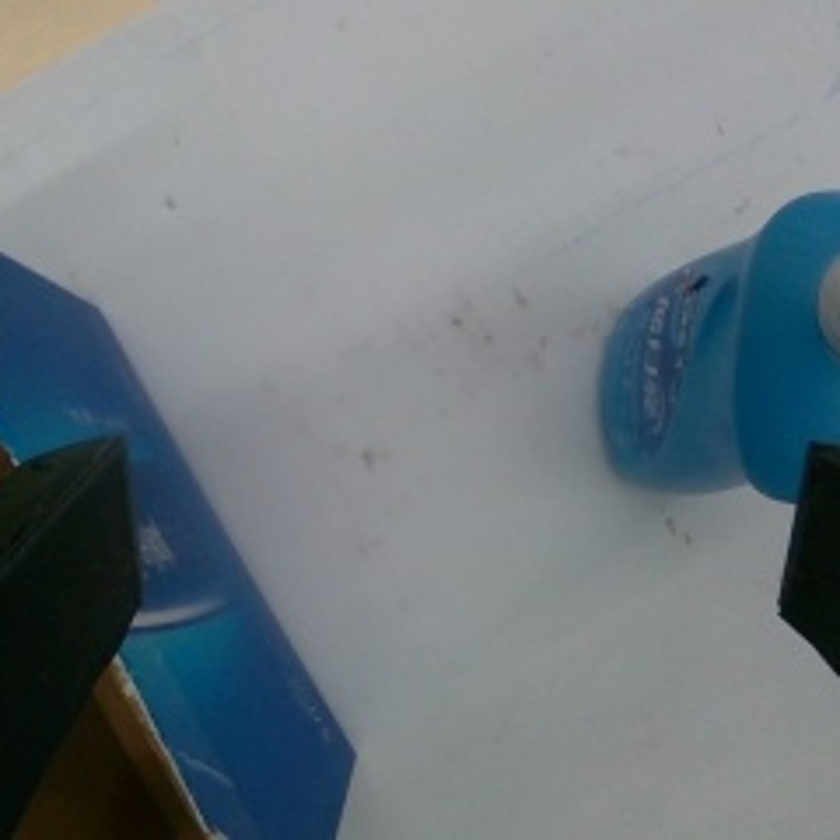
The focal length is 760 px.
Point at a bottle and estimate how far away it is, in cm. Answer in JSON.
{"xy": [785, 348], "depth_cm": 18.9}
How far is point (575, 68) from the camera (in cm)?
36.3
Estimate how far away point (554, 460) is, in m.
0.36
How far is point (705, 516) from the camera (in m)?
0.35
